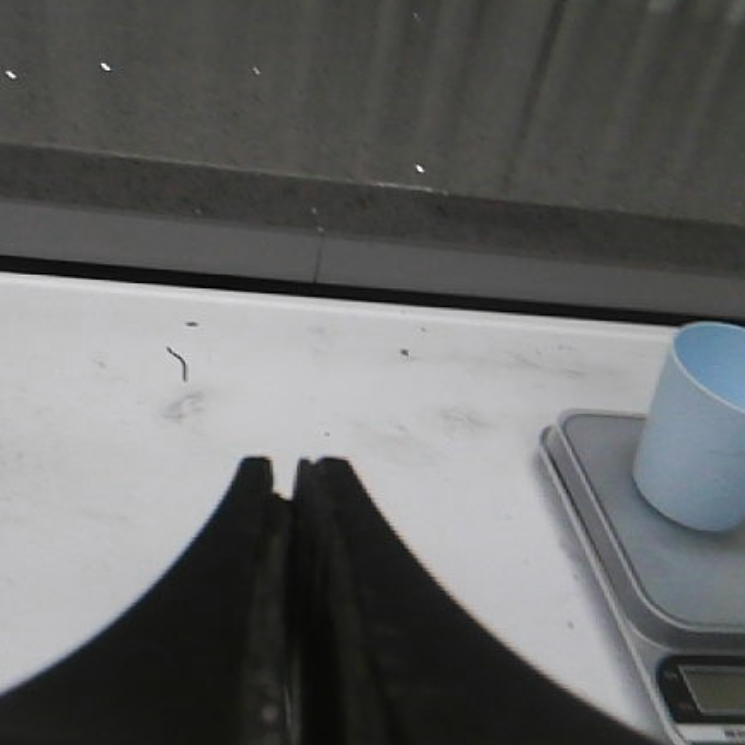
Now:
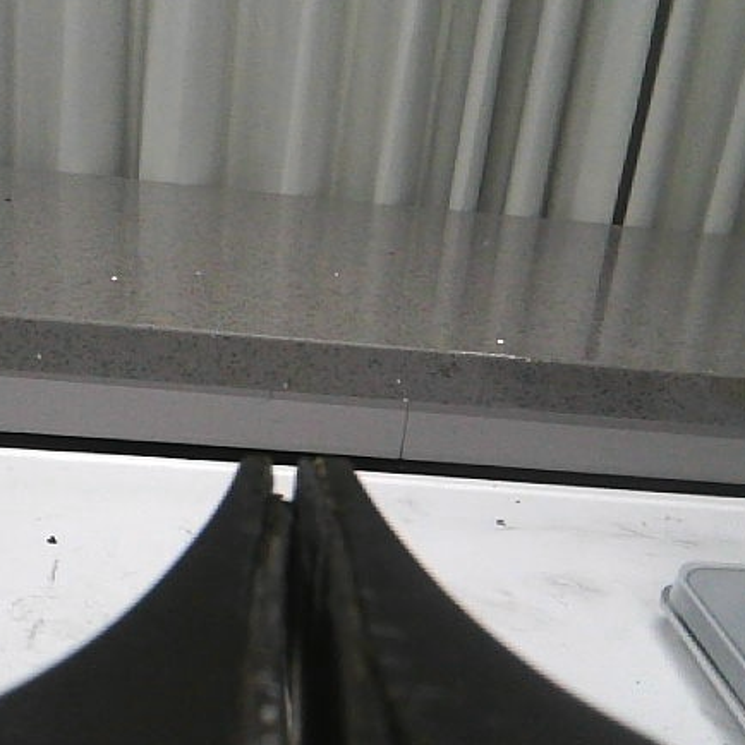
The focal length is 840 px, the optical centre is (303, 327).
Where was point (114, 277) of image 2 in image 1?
[9, 72]
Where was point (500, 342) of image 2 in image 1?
[419, 169]
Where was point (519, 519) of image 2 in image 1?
[422, 349]
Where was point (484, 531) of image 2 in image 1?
[388, 362]
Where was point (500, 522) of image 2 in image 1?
[404, 352]
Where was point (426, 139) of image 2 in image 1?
out of view
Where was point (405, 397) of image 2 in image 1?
[321, 226]
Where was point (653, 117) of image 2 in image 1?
out of view
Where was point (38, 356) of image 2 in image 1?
out of view
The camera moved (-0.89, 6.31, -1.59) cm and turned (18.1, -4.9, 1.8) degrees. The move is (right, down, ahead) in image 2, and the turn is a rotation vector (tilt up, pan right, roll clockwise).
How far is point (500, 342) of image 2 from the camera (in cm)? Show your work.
In image 1: (419, 169)
Lens distortion: small
Without the rotation = (419, 169) rotated by (-18.1, 4.9, -1.8) degrees = (491, 432)
Shift in y = 432 − 342 = 90 px
Pixels from centre = 432 − 327 = 105 px
Depth = (focal length × move down − pixels from centre × move ahead) ÷ shift = (840 × 6.31 − 105 × (-1.59)) ÷ 90 = (5300.4 − (-166.95)) ÷ 90 = 5467.35 ÷ 90 = 60.7 cm
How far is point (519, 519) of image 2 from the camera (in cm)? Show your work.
In image 1: (422, 349)
Lens distortion: small
Without the rotation = (422, 349) rotated by (-18.1, 4.9, -1.8) degrees = (512, 624)
Shift in y = 624 − 519 = 105 px
Pixels from centre = 624 − 327 = 297 px
Depth = (focal length × move down − pixels from centre × move ahead) ÷ shift = (840 × 6.31 − 297 × (-1.59)) ÷ 105 = (5300.4 − (-472.23)) ÷ 105 = 5772.63 ÷ 105 = 55.0 cm
